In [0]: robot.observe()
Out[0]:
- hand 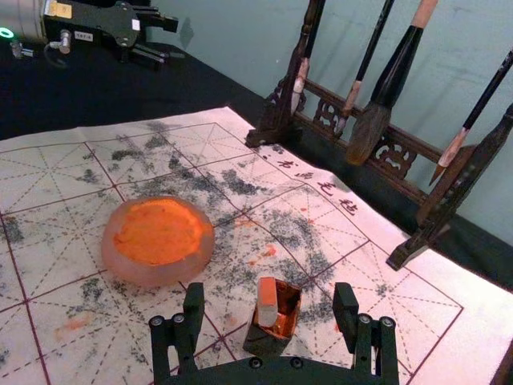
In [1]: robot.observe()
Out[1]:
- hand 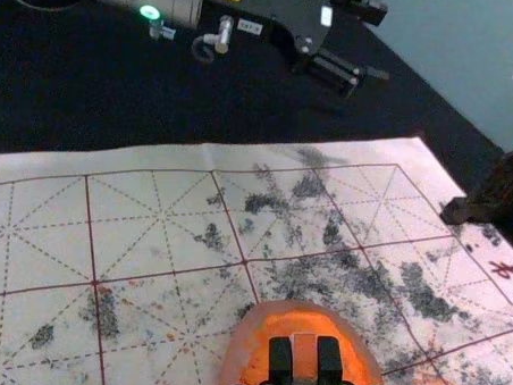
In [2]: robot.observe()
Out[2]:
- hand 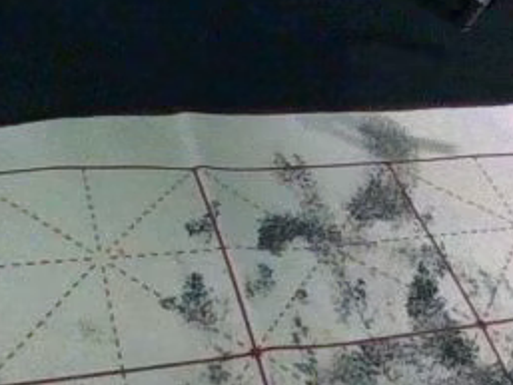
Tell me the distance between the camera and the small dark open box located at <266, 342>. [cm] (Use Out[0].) 20.0
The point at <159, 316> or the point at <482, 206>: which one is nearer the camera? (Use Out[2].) point at <159, 316>
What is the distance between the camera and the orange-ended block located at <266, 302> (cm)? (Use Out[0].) 17.2
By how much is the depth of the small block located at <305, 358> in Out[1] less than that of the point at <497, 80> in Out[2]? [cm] 31.2
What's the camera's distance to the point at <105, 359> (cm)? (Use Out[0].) 19.8
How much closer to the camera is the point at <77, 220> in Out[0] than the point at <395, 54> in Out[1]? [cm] 38.8
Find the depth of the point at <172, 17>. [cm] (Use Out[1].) 33.7
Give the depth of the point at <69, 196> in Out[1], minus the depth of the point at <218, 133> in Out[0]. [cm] -14.6
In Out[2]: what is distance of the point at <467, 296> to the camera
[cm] 33.1
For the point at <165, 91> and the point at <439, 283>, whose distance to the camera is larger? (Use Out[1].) point at <165, 91>
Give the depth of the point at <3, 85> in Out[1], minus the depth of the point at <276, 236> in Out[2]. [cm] 8.2
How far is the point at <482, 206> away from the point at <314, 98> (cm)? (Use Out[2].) 10.2
